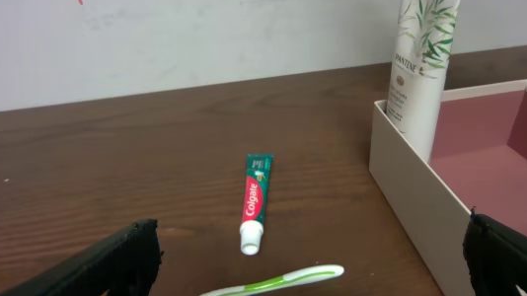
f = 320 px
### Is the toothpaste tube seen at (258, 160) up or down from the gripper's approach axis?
down

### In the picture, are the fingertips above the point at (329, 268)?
yes

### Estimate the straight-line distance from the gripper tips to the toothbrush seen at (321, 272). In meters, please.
approximately 0.19 m

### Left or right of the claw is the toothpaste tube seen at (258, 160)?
left

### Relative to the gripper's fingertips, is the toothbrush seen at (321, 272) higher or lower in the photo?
lower

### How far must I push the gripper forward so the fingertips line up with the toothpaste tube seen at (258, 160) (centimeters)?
approximately 26 cm

